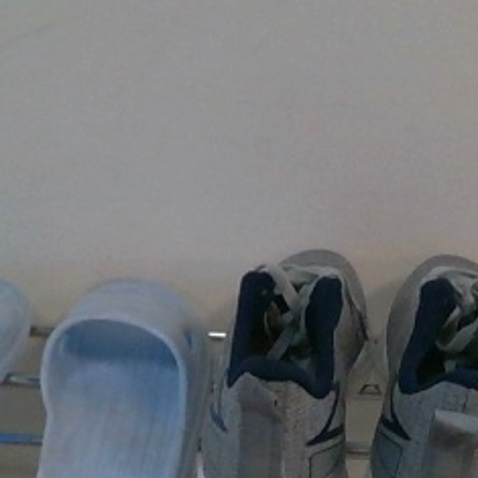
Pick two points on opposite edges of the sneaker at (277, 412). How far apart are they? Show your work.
Actual size ≈ 6.8 cm
Edge pixels: (209, 403), (342, 422)
Apparent size = √((342 - 209)² + (422 - 403)²) = 134 px
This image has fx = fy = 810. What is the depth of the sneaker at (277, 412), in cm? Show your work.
Distance = focal length · actual size / apparent size = 810 · 6.8 / 134 = 41.1 cm
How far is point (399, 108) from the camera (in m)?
0.516
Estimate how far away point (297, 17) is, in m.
0.490
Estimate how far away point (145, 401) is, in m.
0.499
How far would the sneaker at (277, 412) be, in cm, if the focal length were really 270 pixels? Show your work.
Distance = focal length · actual size / apparent size = 270 · 6.8 / 134 = 13.7 cm
